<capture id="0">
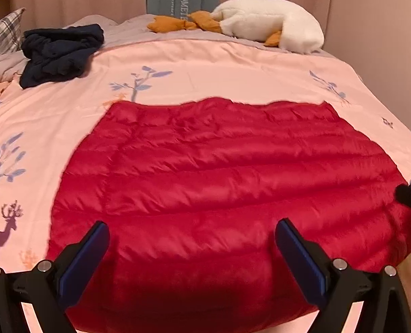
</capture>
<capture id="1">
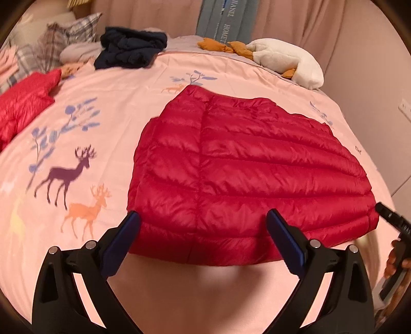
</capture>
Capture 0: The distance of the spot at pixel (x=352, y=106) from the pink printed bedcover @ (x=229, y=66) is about 39.8 centimetres.
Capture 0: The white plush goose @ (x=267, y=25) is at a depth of 65.7 centimetres.
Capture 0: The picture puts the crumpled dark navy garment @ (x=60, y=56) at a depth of 44.7 centimetres.
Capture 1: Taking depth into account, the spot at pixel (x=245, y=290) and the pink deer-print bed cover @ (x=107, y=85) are 55.9 centimetres apart.
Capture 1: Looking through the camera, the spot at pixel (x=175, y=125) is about 16.4 centimetres away.
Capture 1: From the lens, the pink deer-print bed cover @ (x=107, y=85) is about 37.0 centimetres away.
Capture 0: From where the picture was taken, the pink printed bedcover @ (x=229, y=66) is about 58.6 centimetres away.
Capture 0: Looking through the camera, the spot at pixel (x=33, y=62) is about 44.1 centimetres away.
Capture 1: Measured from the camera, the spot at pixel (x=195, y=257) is 11.8 centimetres away.
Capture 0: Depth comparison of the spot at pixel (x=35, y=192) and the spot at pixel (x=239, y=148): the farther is the spot at pixel (x=35, y=192).
